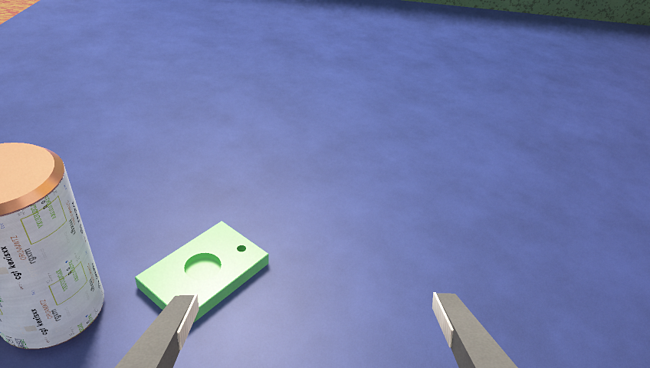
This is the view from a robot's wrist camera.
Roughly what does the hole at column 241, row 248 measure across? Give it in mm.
7

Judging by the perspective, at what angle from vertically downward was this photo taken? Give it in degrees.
52

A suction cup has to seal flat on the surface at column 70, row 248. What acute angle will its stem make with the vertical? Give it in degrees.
90

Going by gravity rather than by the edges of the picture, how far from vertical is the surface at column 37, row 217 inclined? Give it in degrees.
0

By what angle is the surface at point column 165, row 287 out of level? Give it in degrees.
0

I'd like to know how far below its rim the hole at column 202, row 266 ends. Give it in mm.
6

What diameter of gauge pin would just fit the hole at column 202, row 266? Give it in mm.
28

